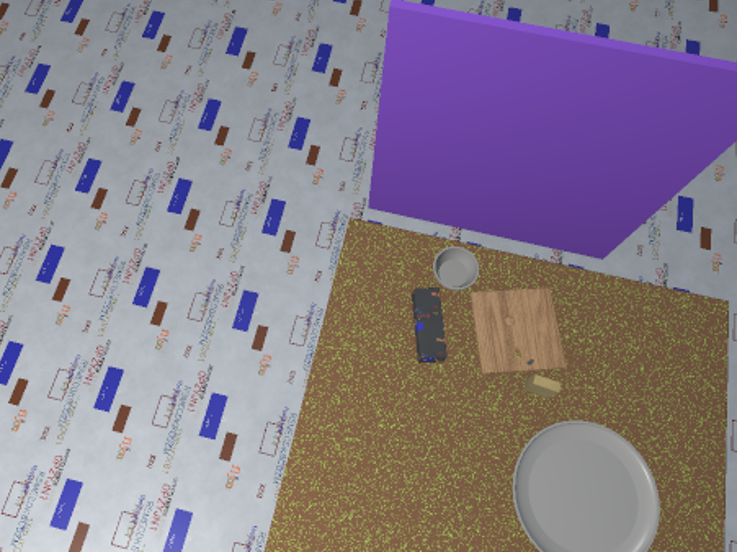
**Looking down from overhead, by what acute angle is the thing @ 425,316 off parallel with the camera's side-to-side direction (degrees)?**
86°

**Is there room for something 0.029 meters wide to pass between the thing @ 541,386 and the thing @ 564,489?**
yep

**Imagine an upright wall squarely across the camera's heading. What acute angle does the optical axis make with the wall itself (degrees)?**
19°

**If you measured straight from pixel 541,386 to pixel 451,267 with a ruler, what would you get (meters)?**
0.273 meters

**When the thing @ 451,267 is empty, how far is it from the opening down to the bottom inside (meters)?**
0.033 meters

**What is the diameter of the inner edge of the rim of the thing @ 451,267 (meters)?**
0.078 meters

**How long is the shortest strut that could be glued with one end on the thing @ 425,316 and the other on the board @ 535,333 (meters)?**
0.065 meters

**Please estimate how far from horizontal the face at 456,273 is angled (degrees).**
1°

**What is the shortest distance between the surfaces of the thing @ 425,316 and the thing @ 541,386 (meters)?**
0.147 meters

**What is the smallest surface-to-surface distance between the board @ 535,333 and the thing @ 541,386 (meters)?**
0.016 meters

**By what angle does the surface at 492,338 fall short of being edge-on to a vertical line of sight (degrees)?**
90°

